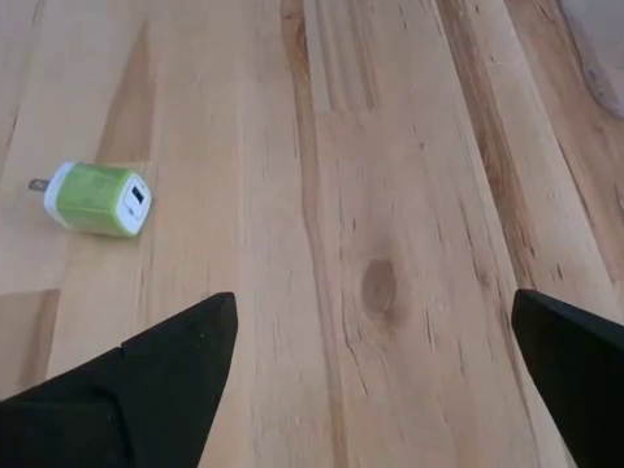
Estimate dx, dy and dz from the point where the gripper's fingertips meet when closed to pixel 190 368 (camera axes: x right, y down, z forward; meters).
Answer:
(-0.042, 0.007, -0.027)

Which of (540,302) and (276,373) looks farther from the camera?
(276,373)

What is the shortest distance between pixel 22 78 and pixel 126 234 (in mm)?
148

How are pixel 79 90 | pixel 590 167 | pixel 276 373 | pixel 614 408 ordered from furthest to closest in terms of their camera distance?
1. pixel 79 90
2. pixel 590 167
3. pixel 276 373
4. pixel 614 408

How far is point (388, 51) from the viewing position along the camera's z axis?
25.8 centimetres

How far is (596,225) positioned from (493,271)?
60 millimetres

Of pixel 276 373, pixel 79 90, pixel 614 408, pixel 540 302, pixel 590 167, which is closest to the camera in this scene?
pixel 614 408

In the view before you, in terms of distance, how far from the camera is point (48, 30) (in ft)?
0.956

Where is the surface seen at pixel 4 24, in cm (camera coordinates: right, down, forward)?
(-20.7, -14.2, 29.7)

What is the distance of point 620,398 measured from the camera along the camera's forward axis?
0.223 ft

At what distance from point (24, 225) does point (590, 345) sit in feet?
0.846

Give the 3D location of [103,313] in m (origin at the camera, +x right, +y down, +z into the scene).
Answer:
(-0.099, 0.038, 0.207)

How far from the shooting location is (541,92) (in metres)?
0.235

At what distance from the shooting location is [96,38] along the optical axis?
28.5 centimetres

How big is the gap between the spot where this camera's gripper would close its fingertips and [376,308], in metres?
0.089

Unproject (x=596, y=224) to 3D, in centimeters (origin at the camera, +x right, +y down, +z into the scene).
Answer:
(14.3, -0.5, 20.0)

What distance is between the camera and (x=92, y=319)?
20.7 centimetres

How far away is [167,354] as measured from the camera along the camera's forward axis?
7.3cm

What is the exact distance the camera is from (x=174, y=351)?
0.247 feet

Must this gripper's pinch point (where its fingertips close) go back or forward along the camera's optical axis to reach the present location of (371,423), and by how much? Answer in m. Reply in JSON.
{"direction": "forward", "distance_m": 0.068}

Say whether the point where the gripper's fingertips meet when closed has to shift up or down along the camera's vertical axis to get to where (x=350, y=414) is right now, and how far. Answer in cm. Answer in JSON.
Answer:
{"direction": "down", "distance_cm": 5.8}

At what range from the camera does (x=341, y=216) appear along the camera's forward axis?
21.6 centimetres

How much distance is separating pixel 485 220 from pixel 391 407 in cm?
10.2

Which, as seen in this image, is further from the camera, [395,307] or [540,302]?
[395,307]

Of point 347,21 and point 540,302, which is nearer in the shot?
point 540,302

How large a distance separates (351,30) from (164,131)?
133 mm

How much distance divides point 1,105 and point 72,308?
0.147 metres
